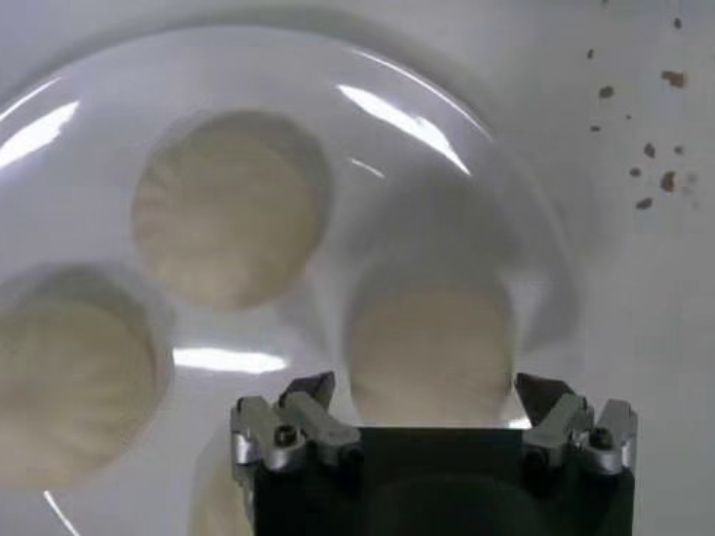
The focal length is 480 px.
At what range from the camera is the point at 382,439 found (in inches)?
6.28

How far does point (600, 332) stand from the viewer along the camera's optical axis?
0.807 feet

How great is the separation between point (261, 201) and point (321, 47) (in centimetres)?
7.7

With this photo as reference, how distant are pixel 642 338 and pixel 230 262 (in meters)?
0.221

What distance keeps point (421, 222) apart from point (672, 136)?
144 millimetres

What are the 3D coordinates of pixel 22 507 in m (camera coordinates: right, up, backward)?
(-0.161, -0.116, -0.246)

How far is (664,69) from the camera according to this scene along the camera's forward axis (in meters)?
0.237

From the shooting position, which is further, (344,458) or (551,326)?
(551,326)

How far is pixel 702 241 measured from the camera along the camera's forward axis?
9.57 inches

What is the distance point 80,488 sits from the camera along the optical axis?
247 mm

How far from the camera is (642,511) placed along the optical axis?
0.826 ft

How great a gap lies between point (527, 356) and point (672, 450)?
0.104 metres

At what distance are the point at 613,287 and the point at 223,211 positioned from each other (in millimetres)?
205

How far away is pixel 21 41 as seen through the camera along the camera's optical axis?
0.775 feet

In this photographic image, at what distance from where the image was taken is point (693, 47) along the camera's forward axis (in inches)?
9.30

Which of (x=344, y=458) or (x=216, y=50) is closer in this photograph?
(x=344, y=458)

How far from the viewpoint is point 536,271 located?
9.45 inches

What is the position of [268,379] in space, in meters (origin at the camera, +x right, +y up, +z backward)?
(-0.046, -0.059, -0.257)

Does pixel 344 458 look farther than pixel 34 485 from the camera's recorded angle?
No

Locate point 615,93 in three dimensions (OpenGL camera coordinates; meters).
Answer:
(0.136, 0.092, -0.238)

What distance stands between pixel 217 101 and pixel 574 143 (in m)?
0.179
